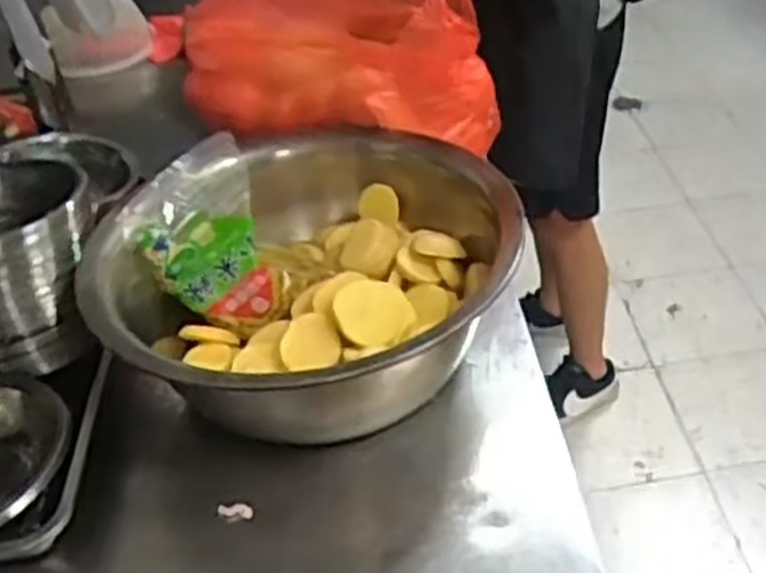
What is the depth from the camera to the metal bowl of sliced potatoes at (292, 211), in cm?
89.5
